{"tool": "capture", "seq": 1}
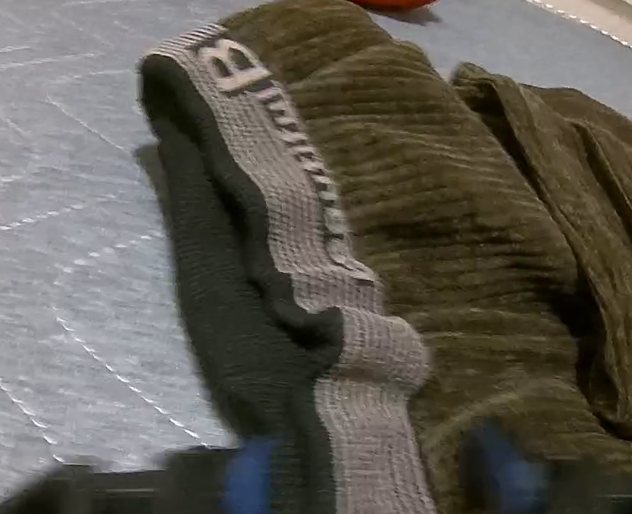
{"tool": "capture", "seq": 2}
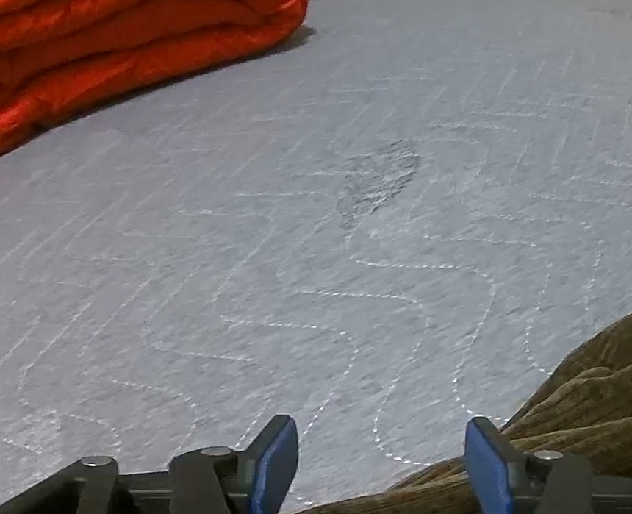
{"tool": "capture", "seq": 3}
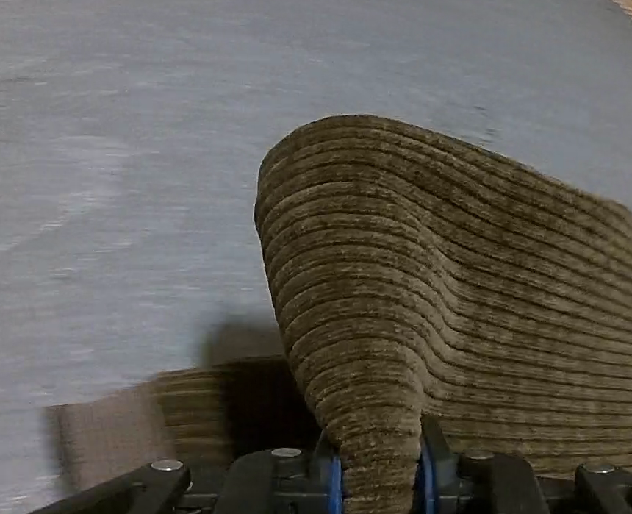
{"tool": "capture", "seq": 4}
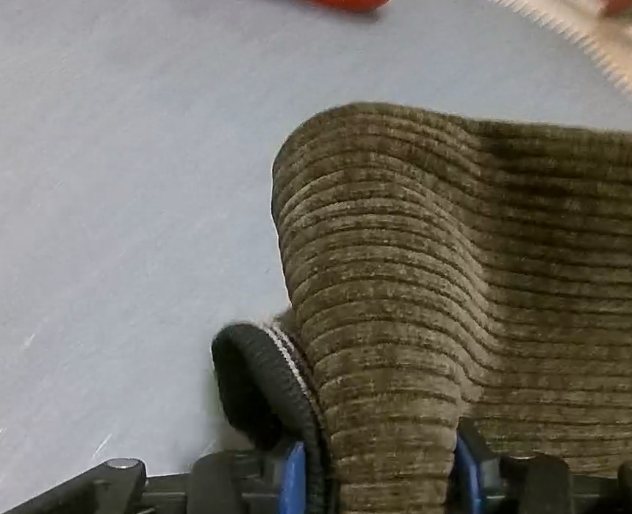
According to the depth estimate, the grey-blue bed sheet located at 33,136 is 38.0 centimetres from the camera.
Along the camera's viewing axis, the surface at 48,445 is 24.1 centimetres out.
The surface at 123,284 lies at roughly 32.5 centimetres from the camera.
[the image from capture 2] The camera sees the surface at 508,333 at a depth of 33.7 centimetres.
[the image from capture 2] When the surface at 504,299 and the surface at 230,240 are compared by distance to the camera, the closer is the surface at 504,299.
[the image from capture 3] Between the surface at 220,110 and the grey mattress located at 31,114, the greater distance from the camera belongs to the surface at 220,110.
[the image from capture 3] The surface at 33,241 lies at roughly 28.6 centimetres from the camera.
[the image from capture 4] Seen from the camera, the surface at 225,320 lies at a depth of 33.6 centimetres.
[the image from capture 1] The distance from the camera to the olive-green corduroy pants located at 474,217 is 22.9 centimetres.
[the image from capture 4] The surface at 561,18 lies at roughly 138.9 centimetres from the camera.
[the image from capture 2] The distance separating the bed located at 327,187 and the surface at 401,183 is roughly 6.7 centimetres.
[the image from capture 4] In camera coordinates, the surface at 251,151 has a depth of 46.2 centimetres.
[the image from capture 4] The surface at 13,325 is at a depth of 27.7 centimetres.
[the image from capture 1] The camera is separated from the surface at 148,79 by 26.0 centimetres.
